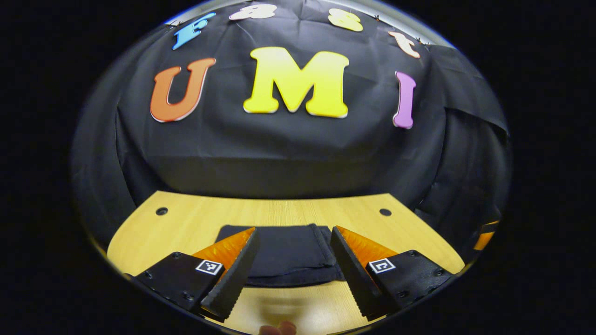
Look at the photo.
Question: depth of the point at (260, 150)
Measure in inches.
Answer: Close to 19.1in.

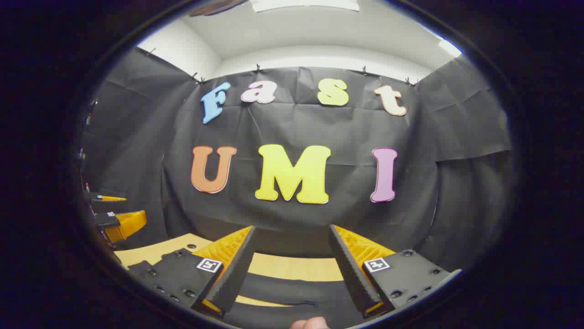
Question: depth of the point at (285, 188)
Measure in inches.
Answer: Close to 26.7in.

